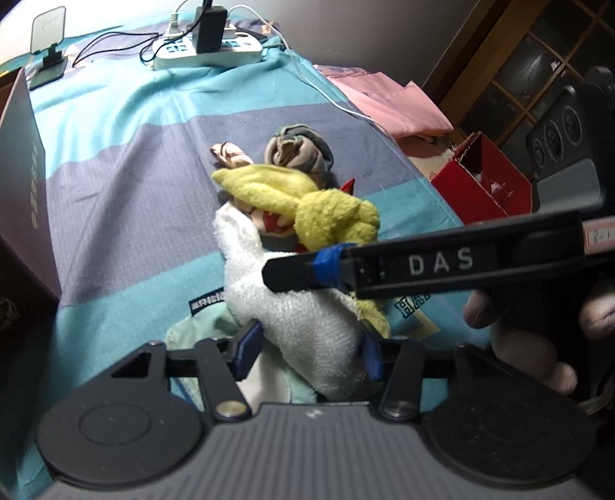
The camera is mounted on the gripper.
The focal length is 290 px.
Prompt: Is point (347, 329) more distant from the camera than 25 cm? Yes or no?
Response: No.

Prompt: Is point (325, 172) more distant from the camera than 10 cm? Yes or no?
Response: Yes.

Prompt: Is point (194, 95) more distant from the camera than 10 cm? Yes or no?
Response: Yes.

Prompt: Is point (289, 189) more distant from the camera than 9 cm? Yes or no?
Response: Yes.

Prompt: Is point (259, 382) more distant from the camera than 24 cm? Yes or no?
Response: No.

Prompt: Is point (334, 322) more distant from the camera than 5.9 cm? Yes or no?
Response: Yes.

